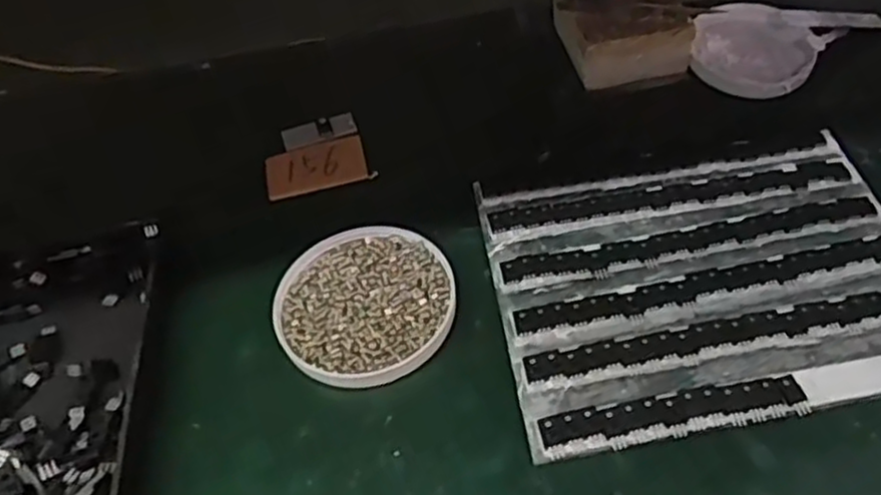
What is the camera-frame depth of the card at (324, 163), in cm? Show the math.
Edges: (265, 179), (365, 156)
Real span across the line of sight: about 7.0 cm
Span in pixels = sqrt((365 - 265)^2 + (179 - 156)^2) = 103 px
Focal length: about 720 px
Distance = focal length * real span / span in pixels = 720 * 7.0 / 103 = 48.9 cm
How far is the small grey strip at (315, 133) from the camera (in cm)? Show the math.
Edges: (282, 141), (355, 122)
Real span across the line of sight: about 5.4 cm
Span in pixels = sqrt((355 - 282)^2 + (141 - 122)^2) = 75 px
Distance = focal length * real span / span in pixels = 720 * 5.4 / 75 = 51.8 cm
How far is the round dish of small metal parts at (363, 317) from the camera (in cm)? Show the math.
Edges: (272, 308), (456, 308)
Real span across the line of sight: about 10.5 cm
Span in pixels = 456 - 272 = 184 px
Distance = focal length * real span / span in pixels = 720 * 10.5 / 184 = 41.1 cm
